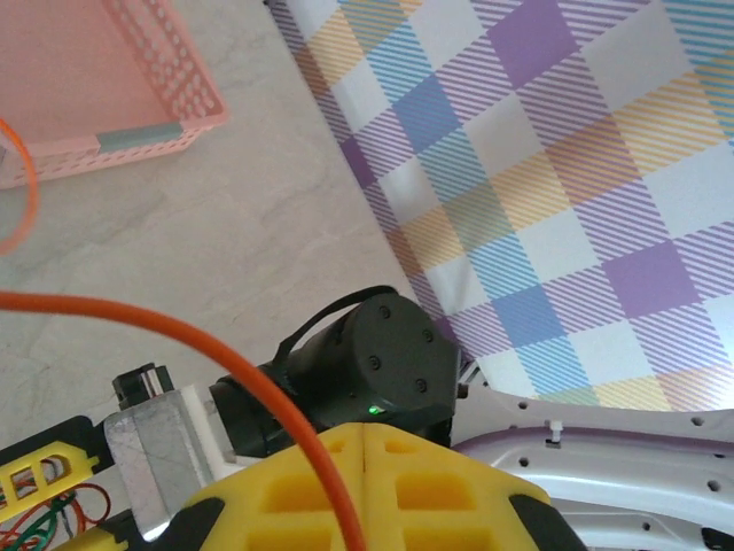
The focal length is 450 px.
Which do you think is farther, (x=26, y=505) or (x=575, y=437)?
(x=575, y=437)

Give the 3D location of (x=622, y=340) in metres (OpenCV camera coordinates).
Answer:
(0.371, 0.090, 0.634)

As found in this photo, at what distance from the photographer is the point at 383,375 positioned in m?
0.20

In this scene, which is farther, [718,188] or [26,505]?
[718,188]

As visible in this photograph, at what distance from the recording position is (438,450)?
0.08 meters

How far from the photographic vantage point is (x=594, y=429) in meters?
0.26

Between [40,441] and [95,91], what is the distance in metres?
0.40

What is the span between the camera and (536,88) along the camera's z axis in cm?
59.0

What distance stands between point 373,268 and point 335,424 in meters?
0.46

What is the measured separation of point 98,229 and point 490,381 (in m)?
0.64

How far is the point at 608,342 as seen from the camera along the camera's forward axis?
0.65 meters

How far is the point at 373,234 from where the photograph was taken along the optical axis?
697mm

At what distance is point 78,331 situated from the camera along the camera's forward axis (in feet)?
1.23

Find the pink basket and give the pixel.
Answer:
(148, 138)

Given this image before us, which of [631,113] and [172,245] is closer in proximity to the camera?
[172,245]

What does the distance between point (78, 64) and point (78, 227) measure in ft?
0.58

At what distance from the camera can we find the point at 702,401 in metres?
0.60

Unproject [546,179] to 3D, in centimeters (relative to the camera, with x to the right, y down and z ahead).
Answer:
(25.7, -13.5, 62.0)
